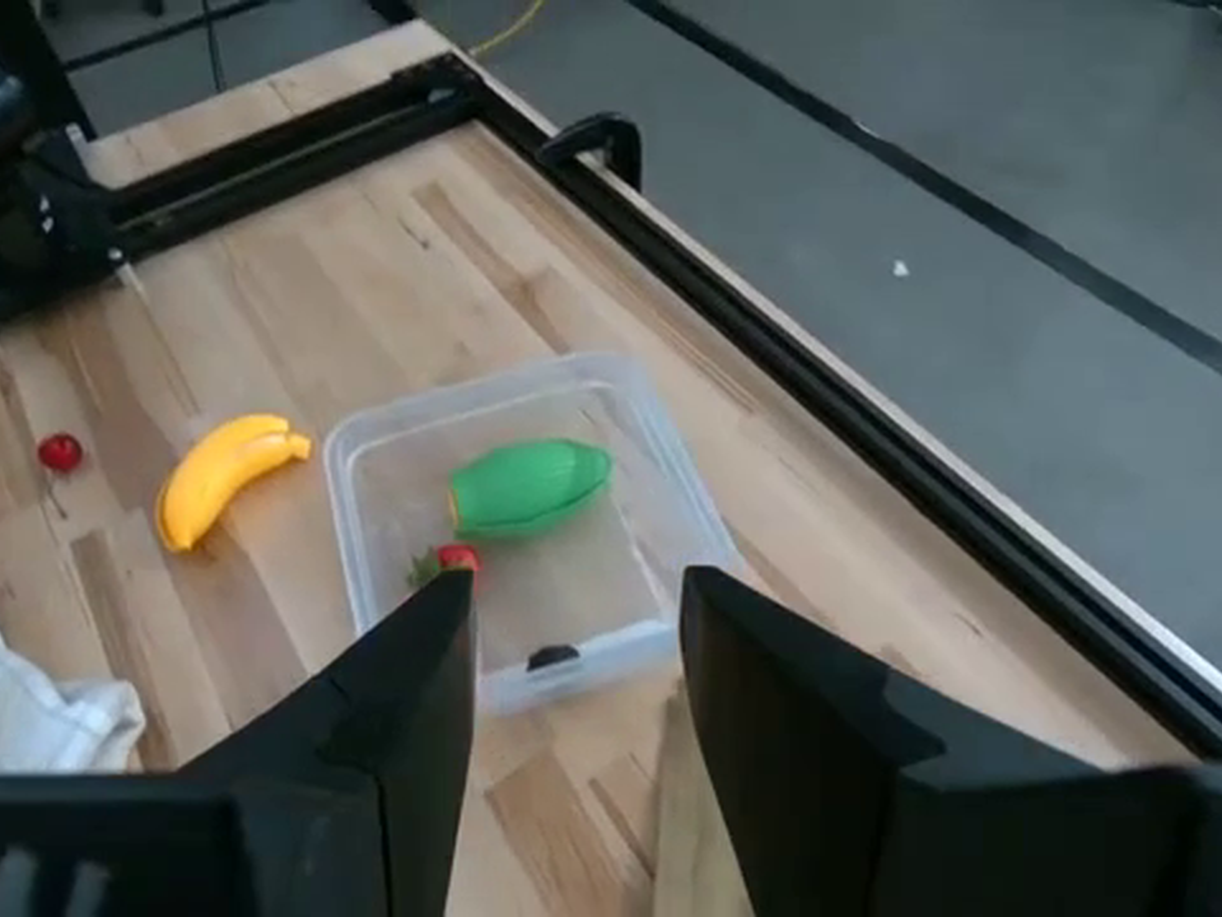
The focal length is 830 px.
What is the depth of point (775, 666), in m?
0.076
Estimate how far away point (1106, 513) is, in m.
1.398
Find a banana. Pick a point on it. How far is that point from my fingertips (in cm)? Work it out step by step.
Where the fingertips would meet: pixel (589, 599), depth ≈ 10.9 cm
Banana: pixel (253, 444), depth ≈ 47.8 cm
Forward = object depth − fingertip depth = 47.8 − 10.9 = 36.9 cm
Right of the fingertips ≈ -15.9 cm
Down from the fingertips ≈ -2.7 cm
Straight-line distance = √(forward² + right² + down²) = √(36.9² + (-15.9)² + (-2.7)²) = 40.3 cm
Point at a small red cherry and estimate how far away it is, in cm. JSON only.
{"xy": [62, 449], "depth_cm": 49.4}
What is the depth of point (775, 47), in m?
2.337
